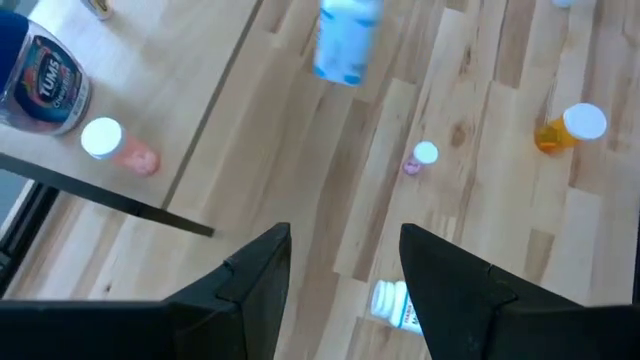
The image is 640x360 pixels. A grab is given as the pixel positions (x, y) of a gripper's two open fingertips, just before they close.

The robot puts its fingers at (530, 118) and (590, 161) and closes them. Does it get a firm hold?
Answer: Yes

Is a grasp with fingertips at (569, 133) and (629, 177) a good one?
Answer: No

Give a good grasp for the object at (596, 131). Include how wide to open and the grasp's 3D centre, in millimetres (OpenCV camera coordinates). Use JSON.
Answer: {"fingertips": [[551, 109], [583, 152]], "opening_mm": 66, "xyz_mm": [311, -66, 407]}

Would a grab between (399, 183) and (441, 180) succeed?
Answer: No

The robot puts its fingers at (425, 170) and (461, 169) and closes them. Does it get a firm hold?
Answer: No

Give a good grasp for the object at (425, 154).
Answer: [[403, 148], [431, 175]]

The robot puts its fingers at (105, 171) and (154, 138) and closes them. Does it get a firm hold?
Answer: Yes

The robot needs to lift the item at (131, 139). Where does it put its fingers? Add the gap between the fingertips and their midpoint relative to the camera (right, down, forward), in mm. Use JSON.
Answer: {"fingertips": [[107, 179], [146, 124]], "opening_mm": 49, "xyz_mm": [-146, -23, 241]}

